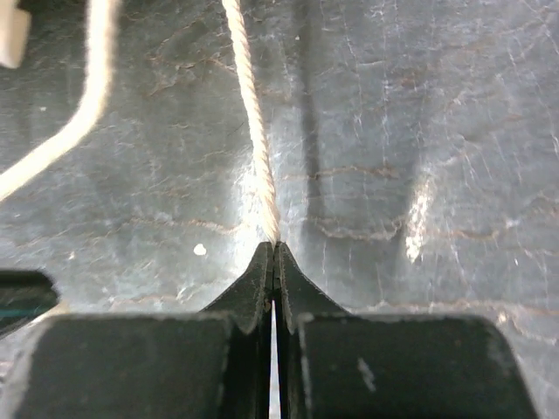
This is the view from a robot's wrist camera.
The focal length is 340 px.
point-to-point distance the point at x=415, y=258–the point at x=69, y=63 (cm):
23
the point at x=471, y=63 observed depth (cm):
14
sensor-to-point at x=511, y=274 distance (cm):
15
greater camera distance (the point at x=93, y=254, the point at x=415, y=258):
point at x=93, y=254
